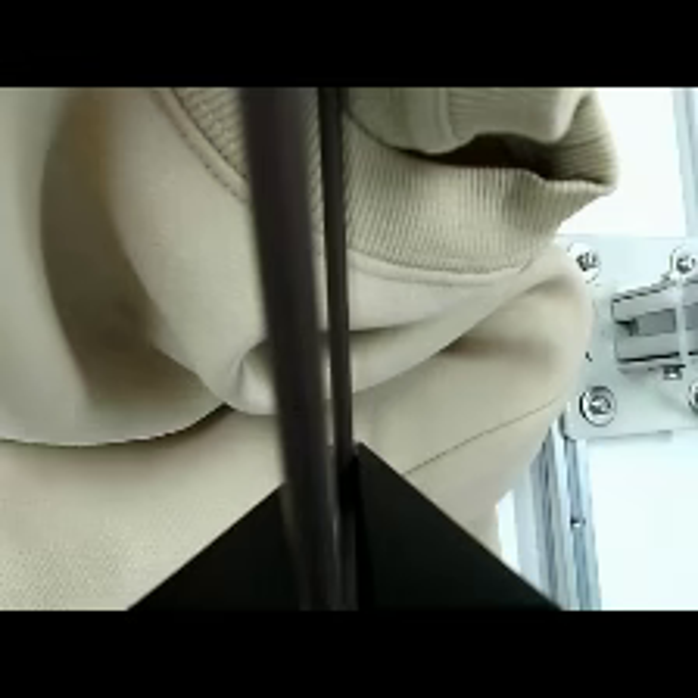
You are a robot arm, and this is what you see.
Looking at this photo, what's the depth of pixel (98, 459)?
Answer: 25.0 centimetres
quick check: pixel (568, 310) or pixel (643, 163) closer to cam?
Answer: Pixel (568, 310)
Which sits closer to the camera, pixel (456, 375) or pixel (521, 534), in this frame?
Answer: Pixel (456, 375)
Check whether the distance from the camera to pixel (631, 241) is below 63 centimetres. (yes/no)
Answer: Yes
Tell me if pixel (596, 459) is beyond 20 centimetres from the camera. (yes/no)
Answer: Yes
